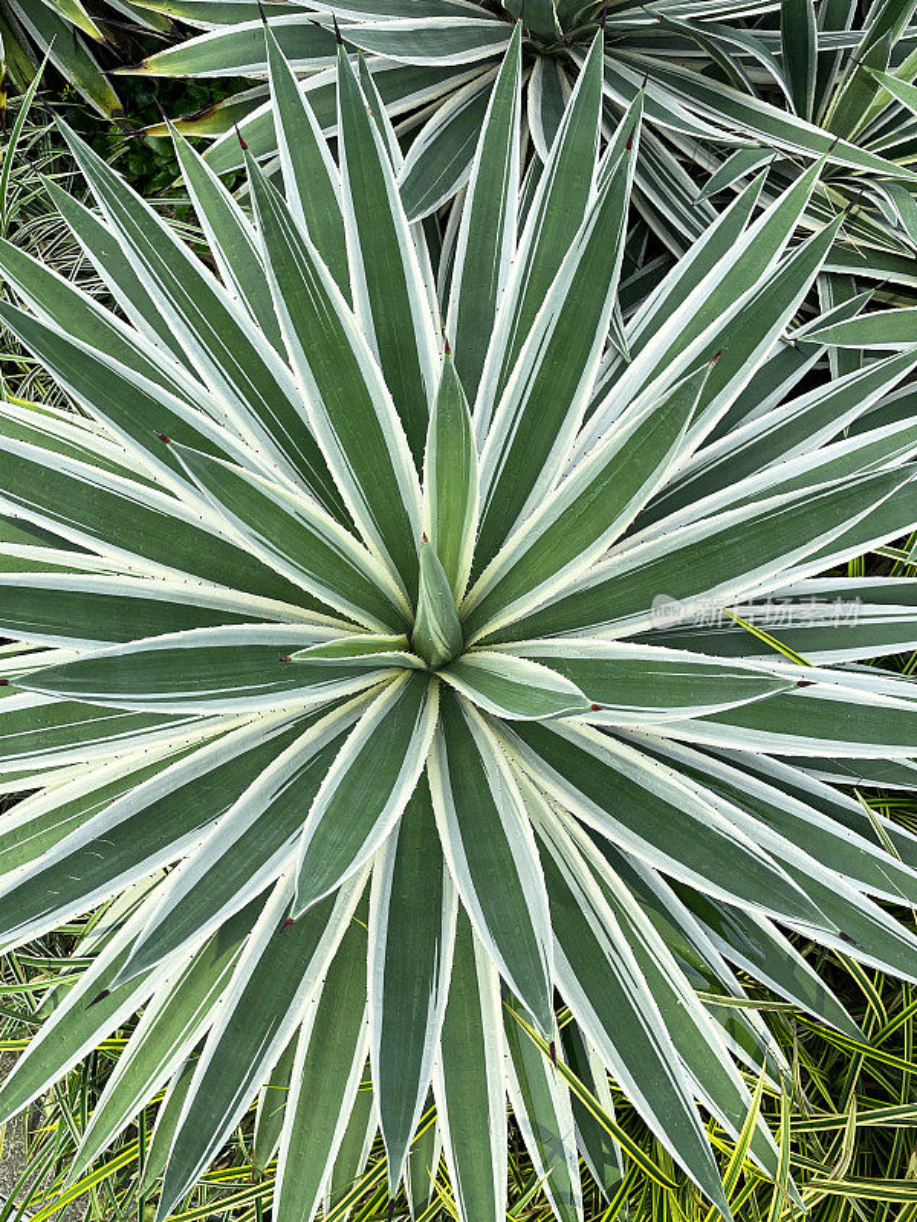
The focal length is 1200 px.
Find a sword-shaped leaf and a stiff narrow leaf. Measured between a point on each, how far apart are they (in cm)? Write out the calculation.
Sword-shaped leaf: pixel (343, 387), depth ≈ 116.1 cm
Stiff narrow leaf: pixel (407, 973), depth ≈ 111.9 cm
Difference in the image plane ≈ 56.0 cm
Depth difference = 116.1 - 111.9 = 4.2 cm
Distance = sqrt(difference in the image plane^2 + depth difference^2) = sqrt(56.0^2 + 4.2^2) = 56.2 cm
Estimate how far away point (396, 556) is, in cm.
122.7
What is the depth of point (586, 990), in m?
1.187
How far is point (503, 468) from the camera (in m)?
1.226
